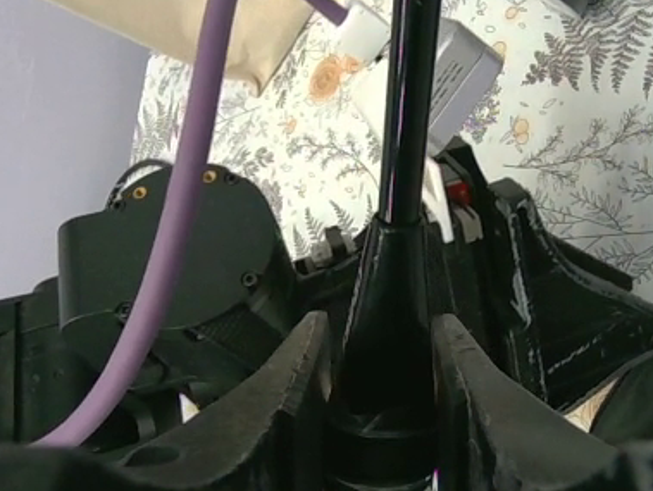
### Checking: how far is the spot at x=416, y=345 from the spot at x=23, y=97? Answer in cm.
81.8 centimeters.

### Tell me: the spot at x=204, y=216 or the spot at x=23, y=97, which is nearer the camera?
The spot at x=204, y=216.

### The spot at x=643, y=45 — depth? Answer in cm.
34.5 centimeters.

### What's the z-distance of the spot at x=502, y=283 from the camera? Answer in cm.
23.9 centimeters.

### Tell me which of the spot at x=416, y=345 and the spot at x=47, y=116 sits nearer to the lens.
The spot at x=416, y=345.

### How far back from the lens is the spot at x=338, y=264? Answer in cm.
26.0 centimeters.

